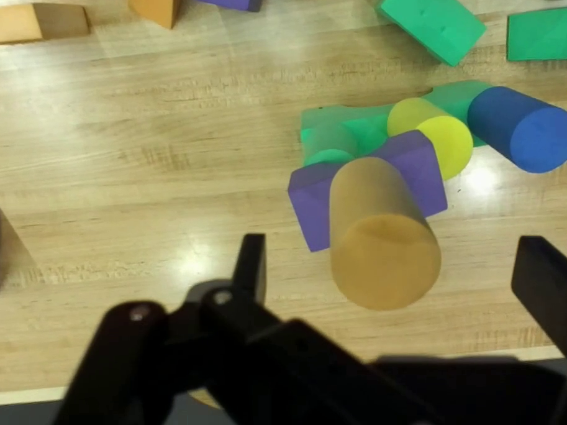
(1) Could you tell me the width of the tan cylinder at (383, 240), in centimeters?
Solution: approx. 3.5 cm
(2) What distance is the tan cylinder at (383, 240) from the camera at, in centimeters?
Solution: approx. 15.0 cm
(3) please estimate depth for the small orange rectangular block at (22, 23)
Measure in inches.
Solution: approx. 11.9 in
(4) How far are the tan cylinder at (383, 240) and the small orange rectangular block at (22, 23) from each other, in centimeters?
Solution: approx. 29.4 cm
